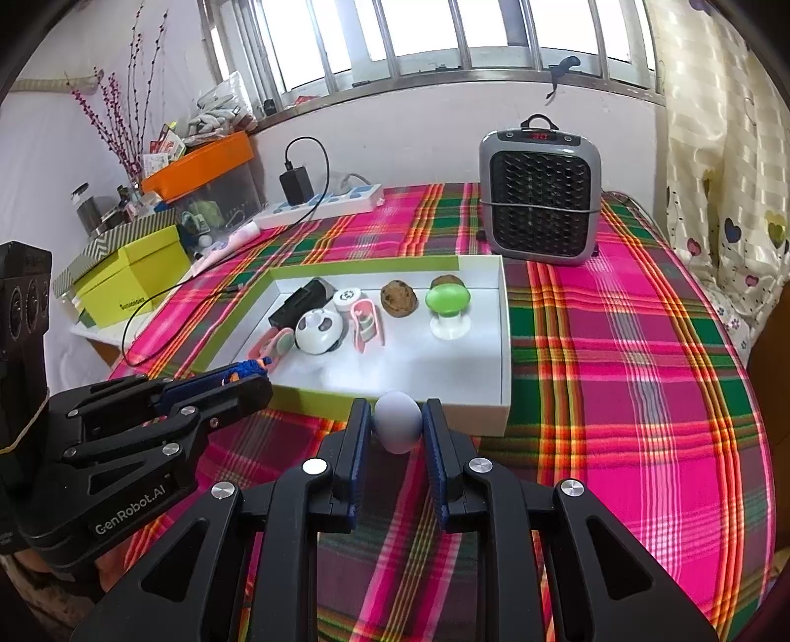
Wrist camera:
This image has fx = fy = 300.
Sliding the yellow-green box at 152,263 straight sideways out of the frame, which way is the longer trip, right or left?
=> right
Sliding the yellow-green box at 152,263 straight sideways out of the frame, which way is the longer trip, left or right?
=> right
